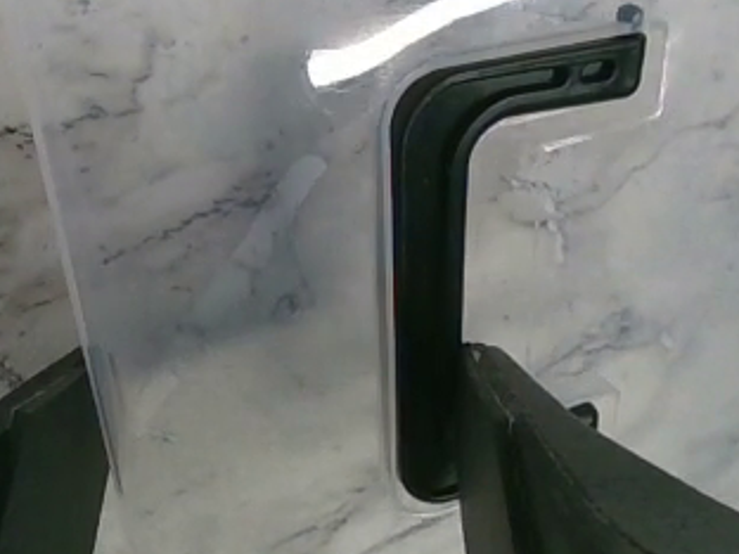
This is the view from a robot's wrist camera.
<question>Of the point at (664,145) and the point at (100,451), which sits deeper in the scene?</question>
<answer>The point at (664,145).</answer>
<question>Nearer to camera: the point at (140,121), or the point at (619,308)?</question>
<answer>The point at (140,121).</answer>
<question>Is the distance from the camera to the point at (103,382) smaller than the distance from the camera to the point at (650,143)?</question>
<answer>Yes.</answer>
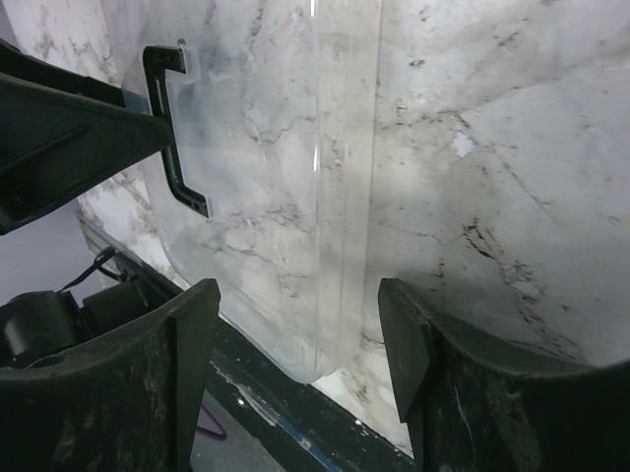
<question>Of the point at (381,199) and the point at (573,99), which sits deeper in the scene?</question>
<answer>The point at (381,199).</answer>
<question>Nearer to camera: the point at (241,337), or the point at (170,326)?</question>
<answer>The point at (170,326).</answer>
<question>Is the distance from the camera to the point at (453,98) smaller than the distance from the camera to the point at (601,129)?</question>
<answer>No.</answer>
